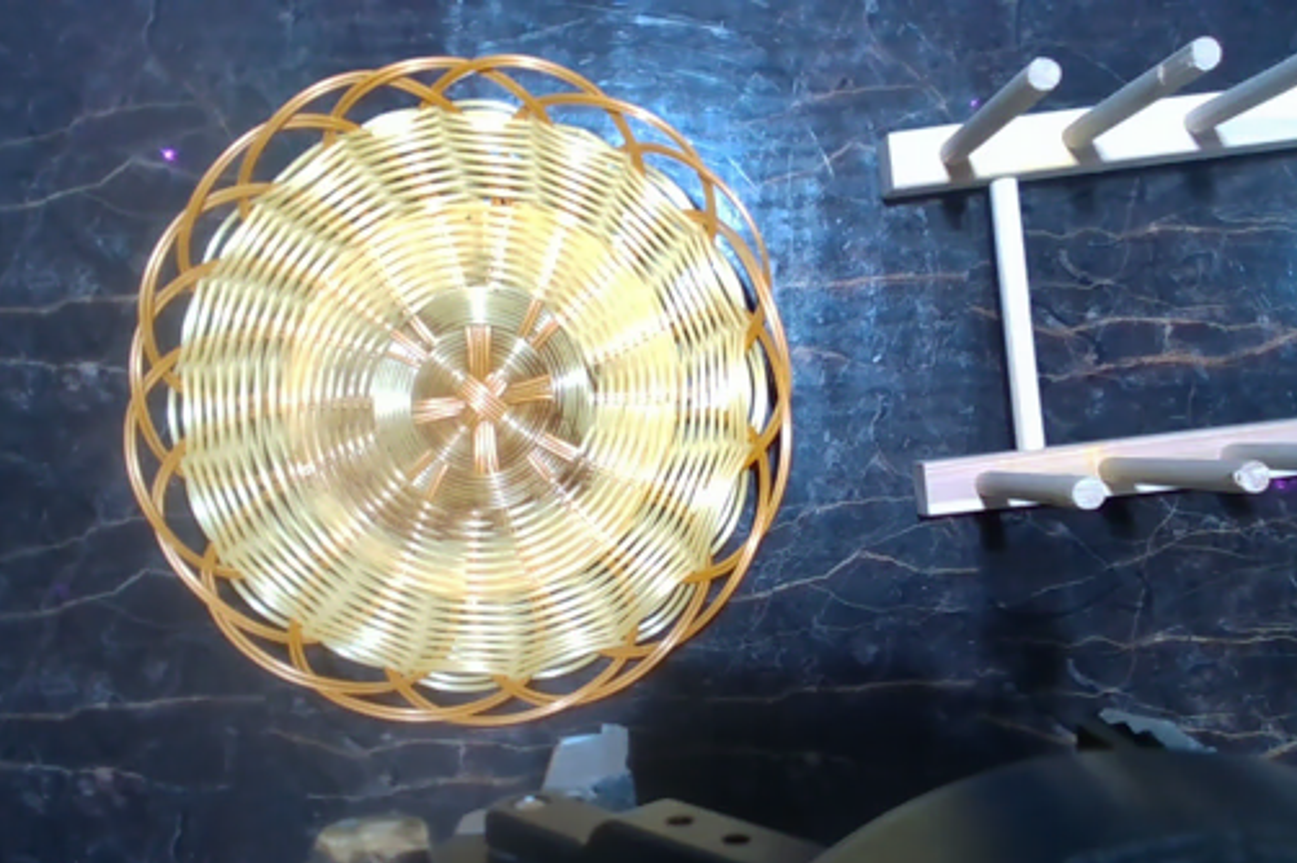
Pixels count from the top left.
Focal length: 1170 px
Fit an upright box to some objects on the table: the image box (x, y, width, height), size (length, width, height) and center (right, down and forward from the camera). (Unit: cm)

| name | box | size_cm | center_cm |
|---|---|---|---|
| round woven basket | [124, 57, 667, 666] | [22.3, 21.3, 4.1] | [-6.2, -1.6, 40.3] |

